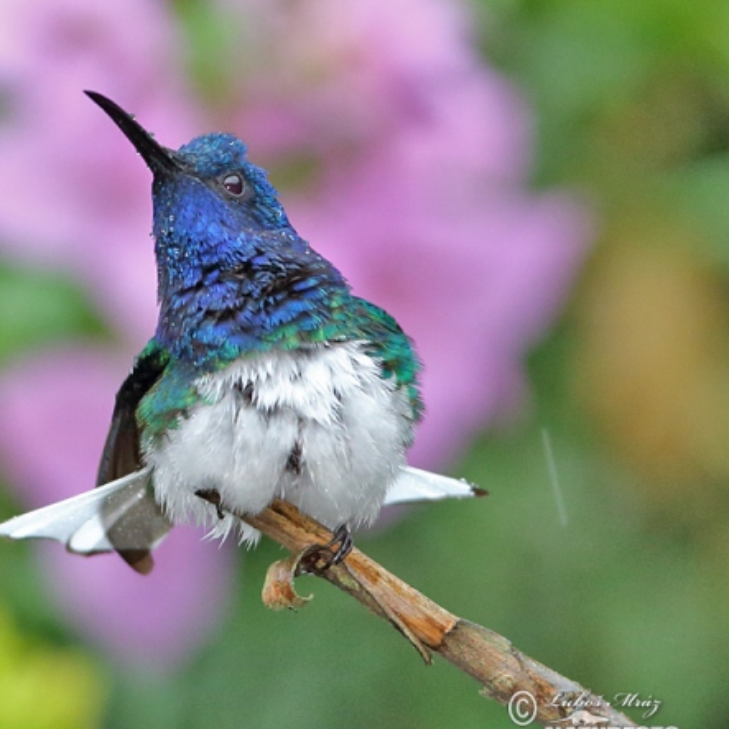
the bird at (246, 377) camera range = 352 mm
